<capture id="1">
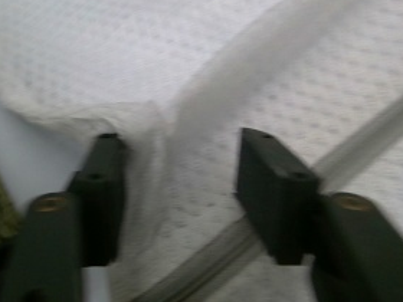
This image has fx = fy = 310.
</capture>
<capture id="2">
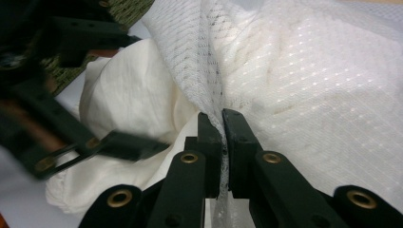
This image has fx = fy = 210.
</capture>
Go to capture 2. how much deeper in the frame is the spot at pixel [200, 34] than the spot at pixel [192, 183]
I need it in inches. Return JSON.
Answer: {"value_in": 2.3}
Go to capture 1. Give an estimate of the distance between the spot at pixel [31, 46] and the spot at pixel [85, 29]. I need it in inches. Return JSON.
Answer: {"value_in": 1.1}
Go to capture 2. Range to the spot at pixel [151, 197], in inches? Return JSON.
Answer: {"value_in": 2.5}
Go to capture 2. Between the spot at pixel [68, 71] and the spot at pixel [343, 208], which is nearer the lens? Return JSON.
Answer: {"value": "spot at pixel [343, 208]"}
